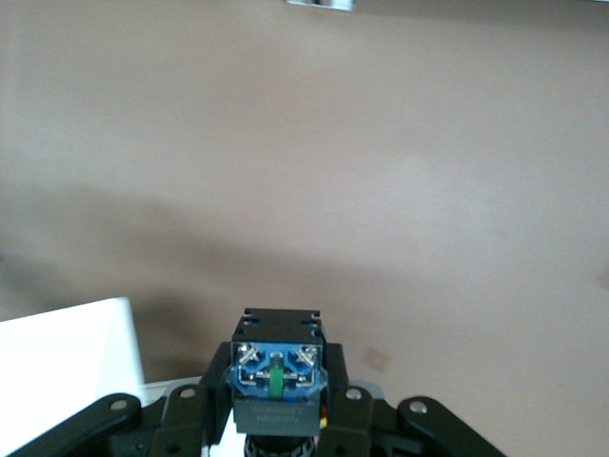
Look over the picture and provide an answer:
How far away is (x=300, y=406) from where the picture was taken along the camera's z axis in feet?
0.45

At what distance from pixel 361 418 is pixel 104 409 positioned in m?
0.07

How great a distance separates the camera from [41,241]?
52.4 cm

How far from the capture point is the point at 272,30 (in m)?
0.47

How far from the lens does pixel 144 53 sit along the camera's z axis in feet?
1.64

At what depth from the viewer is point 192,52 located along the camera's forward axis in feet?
1.60

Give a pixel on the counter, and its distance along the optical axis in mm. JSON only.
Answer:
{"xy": [305, 143], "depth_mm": 464}

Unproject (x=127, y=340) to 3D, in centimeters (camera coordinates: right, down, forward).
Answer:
(-13.2, 8.1, 26.9)

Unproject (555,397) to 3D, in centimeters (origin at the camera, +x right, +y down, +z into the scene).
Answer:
(28.4, 19.2, 41.7)

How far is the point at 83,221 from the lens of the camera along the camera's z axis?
20.21 inches

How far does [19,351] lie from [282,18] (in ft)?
1.47

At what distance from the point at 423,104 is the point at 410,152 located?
60mm

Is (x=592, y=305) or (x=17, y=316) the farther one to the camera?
(x=17, y=316)

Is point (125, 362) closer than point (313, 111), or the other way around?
point (125, 362)

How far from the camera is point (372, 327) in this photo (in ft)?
1.48

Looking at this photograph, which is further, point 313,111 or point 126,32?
point 126,32

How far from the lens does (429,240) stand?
0.44 meters

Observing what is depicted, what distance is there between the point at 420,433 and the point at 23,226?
62.0 centimetres
